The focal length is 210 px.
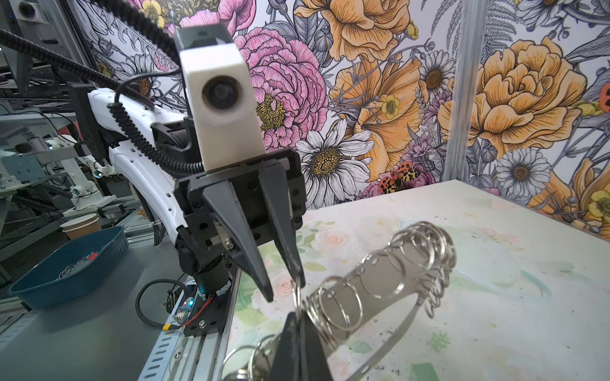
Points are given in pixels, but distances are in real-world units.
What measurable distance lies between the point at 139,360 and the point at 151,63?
63.2 cm

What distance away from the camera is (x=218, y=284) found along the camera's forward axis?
41.8 centimetres

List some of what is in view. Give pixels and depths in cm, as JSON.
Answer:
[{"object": "blue bin", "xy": [66, 264], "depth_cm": 60.1}]

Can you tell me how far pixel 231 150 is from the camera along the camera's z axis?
16.1 centimetres

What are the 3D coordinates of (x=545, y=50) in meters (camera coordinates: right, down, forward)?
(0.539, -0.310, 0.469)

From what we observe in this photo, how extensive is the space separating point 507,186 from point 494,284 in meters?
0.395

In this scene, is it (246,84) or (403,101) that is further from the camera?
(403,101)

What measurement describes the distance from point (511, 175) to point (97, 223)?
4.097ft

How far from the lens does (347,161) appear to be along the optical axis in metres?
0.716

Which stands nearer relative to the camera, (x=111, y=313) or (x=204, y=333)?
(x=204, y=333)

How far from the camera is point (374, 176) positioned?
746 millimetres

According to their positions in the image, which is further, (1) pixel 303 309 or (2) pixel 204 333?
(2) pixel 204 333

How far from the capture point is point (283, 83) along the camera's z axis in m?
0.610

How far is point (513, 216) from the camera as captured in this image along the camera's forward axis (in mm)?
503

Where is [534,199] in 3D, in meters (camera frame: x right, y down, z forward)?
(0.596, -0.005, 0.540)

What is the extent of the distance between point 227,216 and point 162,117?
25.0 centimetres

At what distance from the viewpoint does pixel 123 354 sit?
36.2cm

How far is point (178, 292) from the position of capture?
0.468 metres
